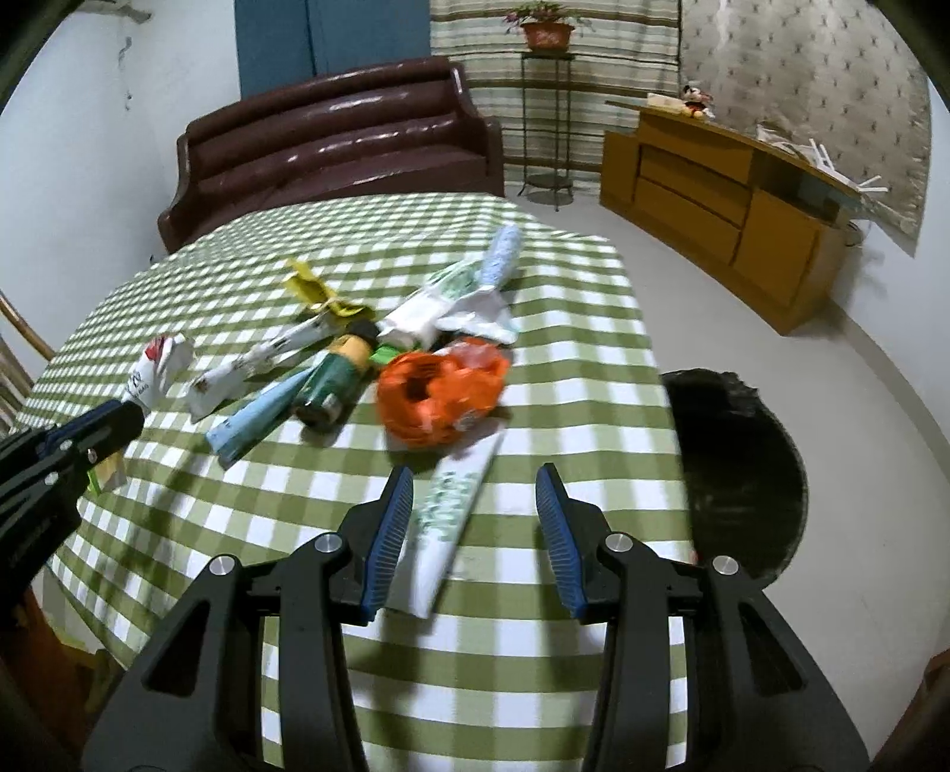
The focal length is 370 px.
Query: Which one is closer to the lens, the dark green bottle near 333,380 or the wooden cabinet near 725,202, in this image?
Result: dark green bottle
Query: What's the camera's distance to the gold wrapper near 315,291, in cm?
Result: 22.9
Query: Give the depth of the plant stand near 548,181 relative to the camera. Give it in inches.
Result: 75.8
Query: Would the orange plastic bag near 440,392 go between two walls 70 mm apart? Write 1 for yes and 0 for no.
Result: 1
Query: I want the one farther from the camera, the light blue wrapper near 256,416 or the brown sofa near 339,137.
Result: brown sofa
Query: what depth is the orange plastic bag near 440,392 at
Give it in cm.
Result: 14.3
